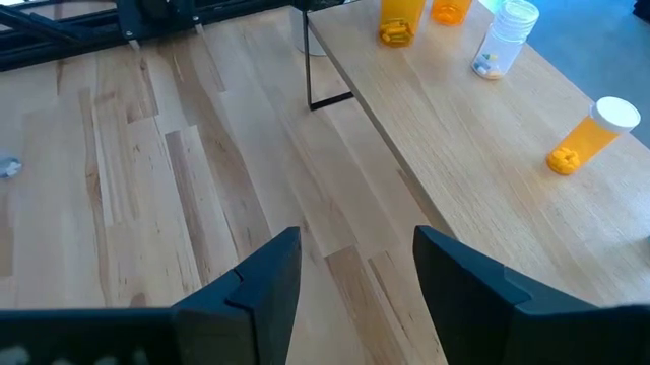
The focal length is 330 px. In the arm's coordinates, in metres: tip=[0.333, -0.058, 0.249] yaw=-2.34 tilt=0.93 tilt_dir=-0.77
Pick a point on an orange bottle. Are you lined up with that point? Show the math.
Orange bottle: at (402, 31)
Going straight down, the gripper lands at: (339, 343)
Gap right in the image ≈ 0.061 m
Gap up in the image ≈ 0.262 m
Image right, in the arm's axes = (cos(yaw), sin(yaw)) = (cos(-2.34), sin(-2.34)) = (-0.696, -0.718)
Image up, in the arm's axes = (-sin(yaw), cos(yaw)) = (0.718, -0.696)
Move = gap right × image right + gap up × image up = 0.061 × (-0.696, -0.718) + 0.262 × (0.718, -0.696) = (0.146, -0.226) m
Target = tip + move = (0.333, -0.058) + (0.146, -0.226) = (0.479, -0.284) m
Distance to move = √(0.146² + (-0.226)²) = 0.269 m
Lined up (within 0.02 m)? 0.269 ≥ 0.02, so no
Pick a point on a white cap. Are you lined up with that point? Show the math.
White cap: at (614, 113)
Going straight down, the gripper lands at: (339, 343)
Gap right in the image ≈ 0.174 m
Gap up in the image ≈ 0.111 m
Image right, in the arm's axes = (cos(yaw), sin(yaw)) = (cos(-2.34), sin(-2.34)) = (-0.696, -0.718)
Image up, in the arm's axes = (-sin(yaw), cos(yaw)) = (0.718, -0.696)
Move = gap right × image right + gap up × image up = 0.174 × (-0.696, -0.718) + 0.111 × (0.718, -0.696) = (-0.041, -0.202) m
Target = tip + move = (0.333, -0.058) + (-0.041, -0.202) = (0.292, -0.260) m
Distance to move = √((-0.041)² + (-0.202)²) = 0.206 m
Lined up (within 0.02 m)? 0.206 ≥ 0.02, so no
